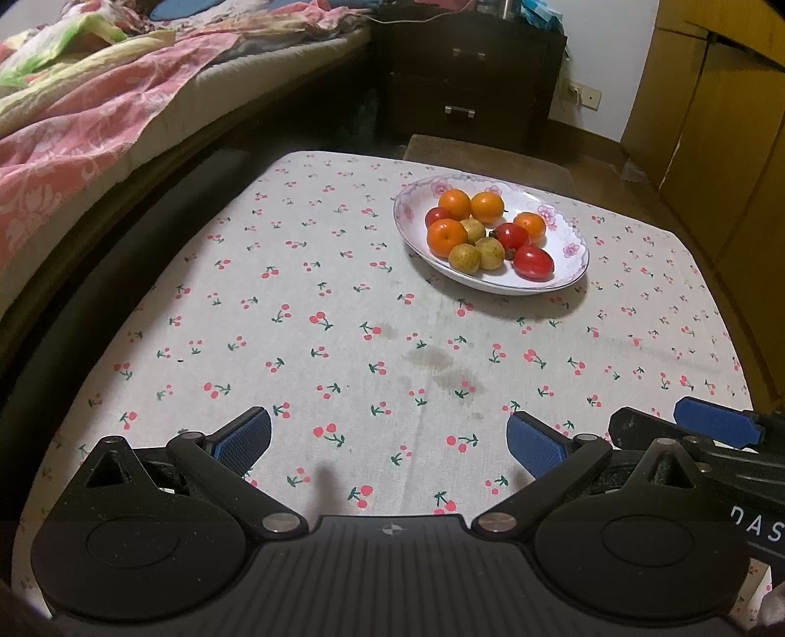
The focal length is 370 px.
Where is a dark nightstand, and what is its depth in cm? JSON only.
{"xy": [467, 76], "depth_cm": 88.1}
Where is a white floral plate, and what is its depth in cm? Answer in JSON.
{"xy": [565, 244], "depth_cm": 32.3}
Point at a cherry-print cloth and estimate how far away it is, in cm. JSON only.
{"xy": [388, 375], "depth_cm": 23.9}
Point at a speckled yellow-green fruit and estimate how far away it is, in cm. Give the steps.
Position in the image: (464, 257)
Edges: (449, 253), (480, 263)
Apparent span = sqrt((480 - 449)**2 + (263 - 253)**2) = 33 px
Physical span ~ 2.6 cm
Distance from the camera = focal length * physical span / apparent span = 370 * 2.6 / 33 = 29.2 cm
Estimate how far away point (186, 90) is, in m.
0.256
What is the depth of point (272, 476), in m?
0.188
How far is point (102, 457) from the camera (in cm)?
6.6
